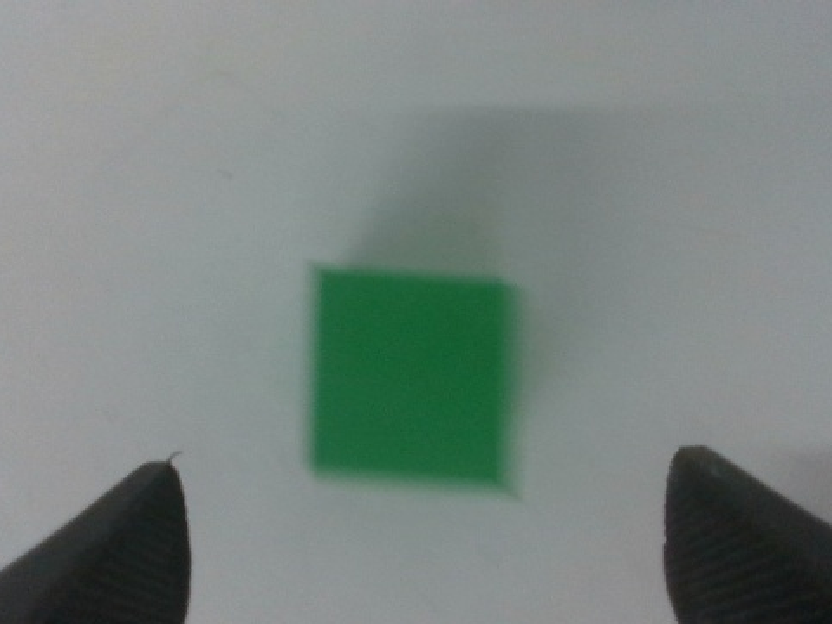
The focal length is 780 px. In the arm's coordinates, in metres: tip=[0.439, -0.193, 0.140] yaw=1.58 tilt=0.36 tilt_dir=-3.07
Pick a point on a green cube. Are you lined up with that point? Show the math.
Green cube: pixel (413, 330)
Spot straight below the gripper: (431, 405)
Error right in the image ≈ -0.005 m
Error up in the image ≈ 0.022 m
Image right, in the arm's axes = (cos(yaw), sin(yaw)) = (cos(1.58), sin(1.58)) = (-0.009, 1.000)
Image up, in the arm's axes = (-sin(yaw), cos(yaw)) = (-1.000, -0.009)
Move = error right × image right + error up × image up = -0.005 × (-0.009, 1.000) + 0.022 × (-1.000, -0.009) = (-0.022, -0.005) m
Goal = tip + move = (0.439, -0.193) + (-0.022, -0.005) = (0.417, -0.198) m
Distance to move = √((-0.022)² + (-0.005)²) = 0.023 m
Lined up (within 0.02 m)? 0.023 ≥ 0.02, so no
